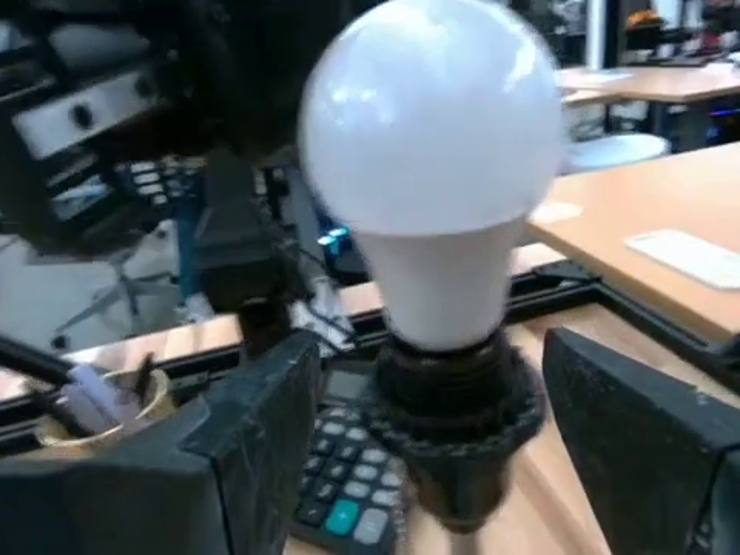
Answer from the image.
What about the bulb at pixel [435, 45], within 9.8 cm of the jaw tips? yes
